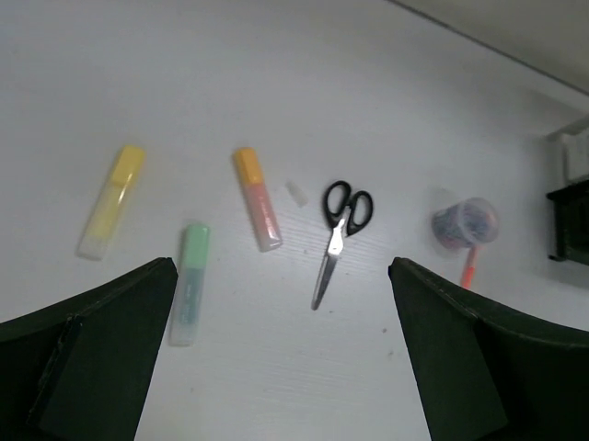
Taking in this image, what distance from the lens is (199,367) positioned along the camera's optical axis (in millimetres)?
348

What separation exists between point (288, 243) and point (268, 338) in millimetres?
104

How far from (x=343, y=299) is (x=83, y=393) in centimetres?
34.4

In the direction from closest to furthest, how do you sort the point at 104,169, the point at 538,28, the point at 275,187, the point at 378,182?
the point at 104,169 → the point at 275,187 → the point at 378,182 → the point at 538,28

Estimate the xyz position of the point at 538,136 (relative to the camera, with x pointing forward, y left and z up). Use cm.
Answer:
(59.0, -40.0, 14.8)

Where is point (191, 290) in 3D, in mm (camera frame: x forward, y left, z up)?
(348, 102, -63)

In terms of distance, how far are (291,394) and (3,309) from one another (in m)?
0.275

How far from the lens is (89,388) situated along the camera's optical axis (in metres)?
0.089

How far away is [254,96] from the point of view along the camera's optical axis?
438 mm

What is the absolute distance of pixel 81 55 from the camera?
383mm

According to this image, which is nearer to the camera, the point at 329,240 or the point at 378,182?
the point at 329,240

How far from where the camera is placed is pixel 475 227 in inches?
17.37

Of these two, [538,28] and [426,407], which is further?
[538,28]

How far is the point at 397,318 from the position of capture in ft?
1.399

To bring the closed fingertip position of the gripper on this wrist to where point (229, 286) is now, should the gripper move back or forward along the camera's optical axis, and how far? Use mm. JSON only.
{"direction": "forward", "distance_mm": 226}

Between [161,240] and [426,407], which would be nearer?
[426,407]

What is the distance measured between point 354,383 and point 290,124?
31.0 centimetres

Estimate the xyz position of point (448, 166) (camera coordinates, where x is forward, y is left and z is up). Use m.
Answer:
(0.510, -0.215, 0.084)

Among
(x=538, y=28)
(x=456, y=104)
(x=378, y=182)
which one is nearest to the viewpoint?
(x=378, y=182)

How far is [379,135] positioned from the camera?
484 millimetres

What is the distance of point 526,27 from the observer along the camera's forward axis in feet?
1.916

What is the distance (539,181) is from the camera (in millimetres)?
563

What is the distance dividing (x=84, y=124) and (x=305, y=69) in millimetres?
272

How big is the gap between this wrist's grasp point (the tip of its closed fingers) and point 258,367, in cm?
25.2

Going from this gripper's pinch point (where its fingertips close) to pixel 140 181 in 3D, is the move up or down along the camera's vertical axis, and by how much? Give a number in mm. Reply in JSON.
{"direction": "up", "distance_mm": 62}

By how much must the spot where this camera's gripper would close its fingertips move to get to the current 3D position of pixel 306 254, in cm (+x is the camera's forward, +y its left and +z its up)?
(26.1, -1.7, -1.6)

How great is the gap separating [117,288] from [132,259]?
268 millimetres
